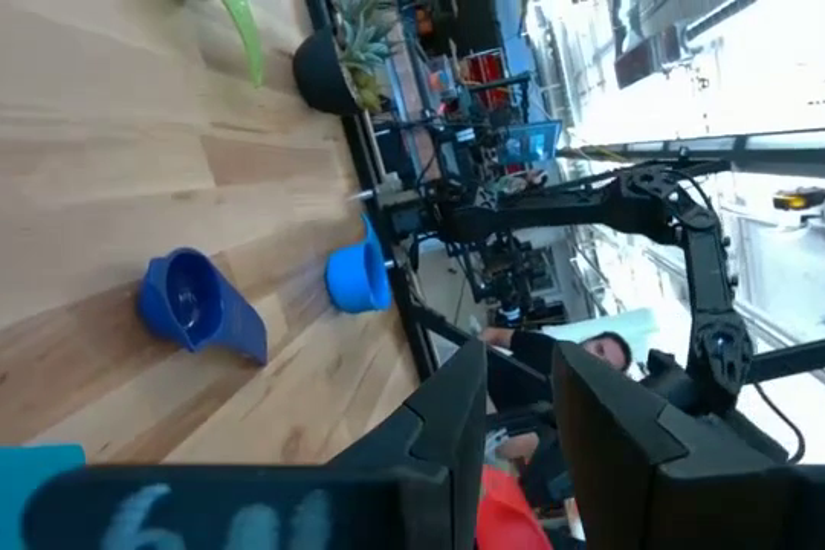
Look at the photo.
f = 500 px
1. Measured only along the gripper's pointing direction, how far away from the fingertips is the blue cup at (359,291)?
38.3 cm
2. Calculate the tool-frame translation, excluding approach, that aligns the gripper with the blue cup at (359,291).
13.6 cm left, then 13.2 cm down
